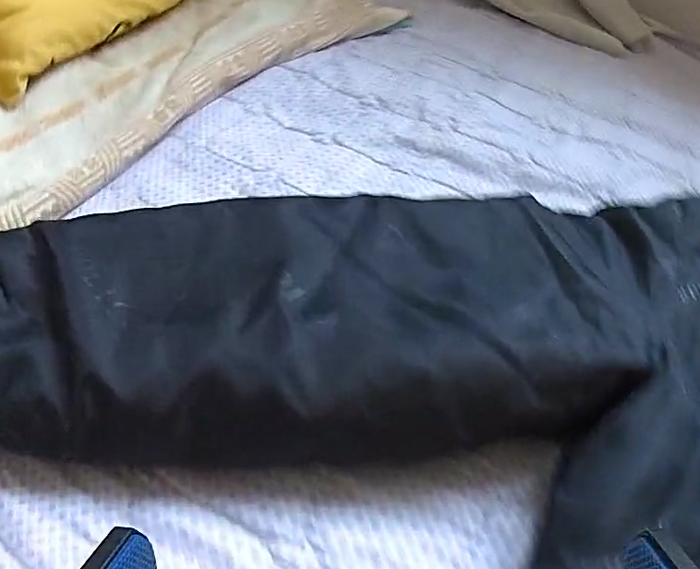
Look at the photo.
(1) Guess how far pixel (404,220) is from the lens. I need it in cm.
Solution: Roughly 30.7cm.
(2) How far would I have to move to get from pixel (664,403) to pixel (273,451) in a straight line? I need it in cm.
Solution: Roughly 18.2cm.
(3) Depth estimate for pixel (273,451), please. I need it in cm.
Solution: Roughly 23.3cm.
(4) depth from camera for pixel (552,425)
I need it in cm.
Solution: Roughly 24.0cm.
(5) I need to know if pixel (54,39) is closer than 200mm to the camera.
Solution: No.
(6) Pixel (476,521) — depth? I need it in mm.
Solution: Roughly 234mm.
